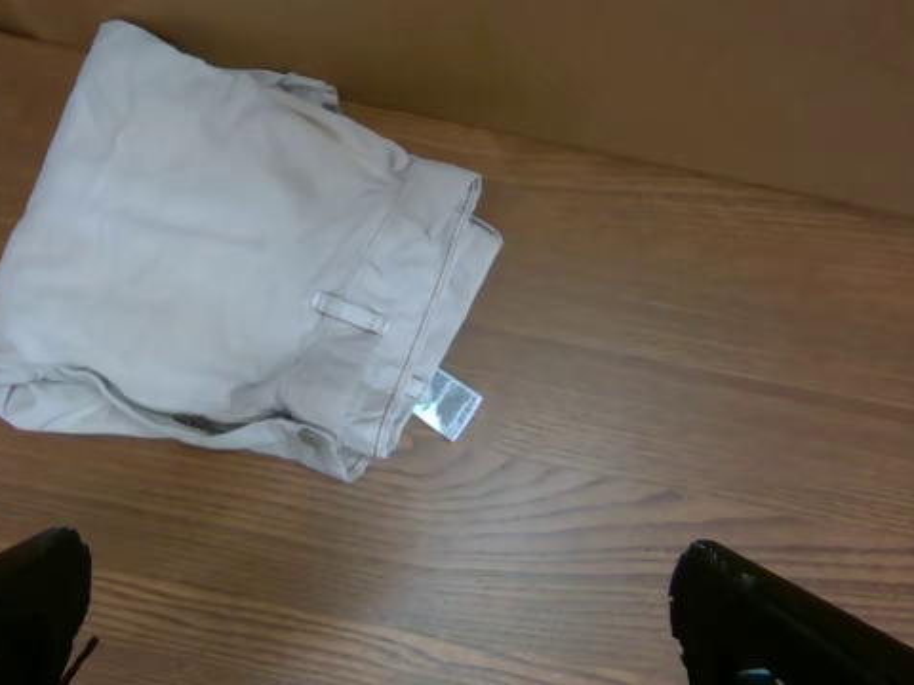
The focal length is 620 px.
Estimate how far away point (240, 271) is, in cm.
40.1
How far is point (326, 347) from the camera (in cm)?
40.2
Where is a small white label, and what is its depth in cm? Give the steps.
Location: (448, 406)
Opposite edges: (432, 426), (461, 383)
Apparent span = √((461 - 432)² + (426 - 383)²) = 52 px
Actual span ≈ 3.6 cm
Distance from the camera = focal length × actual span / apparent span = 620 × 3.6 / 52 = 42.9 cm
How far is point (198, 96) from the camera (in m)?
0.422
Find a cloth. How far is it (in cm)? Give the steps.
Location: (250, 255)
Opposite edges: (31, 196), (434, 368)
Apparent span = √((434 - 31)² + (368 - 196)²) = 438 px
Actual span ≈ 28.2 cm
Distance from the camera = focal length × actual span / apparent span = 620 × 28.2 / 438 = 39.9 cm
